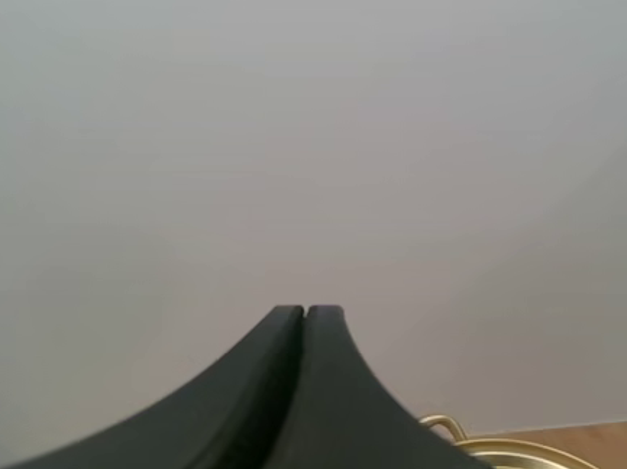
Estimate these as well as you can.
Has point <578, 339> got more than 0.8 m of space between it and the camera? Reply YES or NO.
NO.
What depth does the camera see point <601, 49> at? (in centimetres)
Looks like 43.1 cm.
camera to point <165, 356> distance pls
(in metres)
Depth: 0.546 m.
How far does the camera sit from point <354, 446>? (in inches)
About 2.5 in from the camera.
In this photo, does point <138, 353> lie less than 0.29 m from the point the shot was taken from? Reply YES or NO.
NO.
